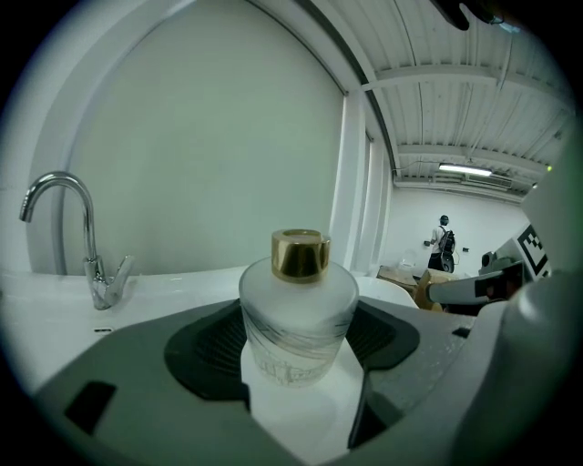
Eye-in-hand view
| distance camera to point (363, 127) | 1141 mm |
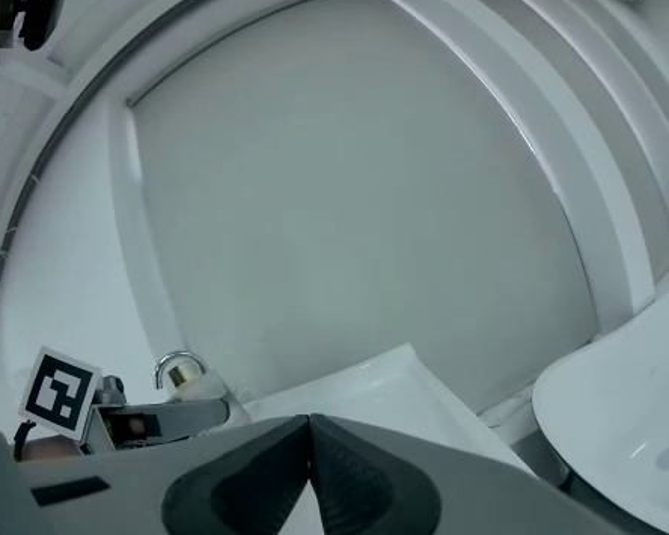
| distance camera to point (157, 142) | 882 mm |
